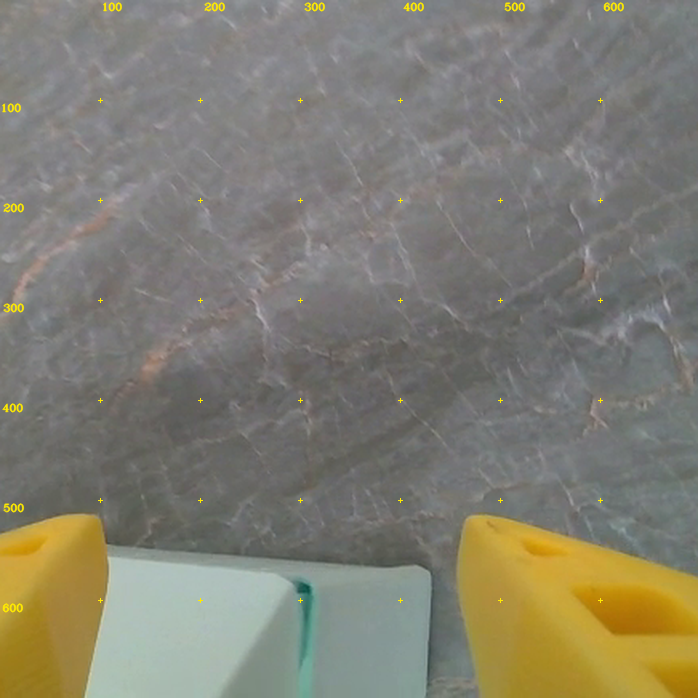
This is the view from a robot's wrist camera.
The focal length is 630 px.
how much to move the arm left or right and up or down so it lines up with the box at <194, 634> 1.7 centimetres to the left and 3.8 centimetres down.
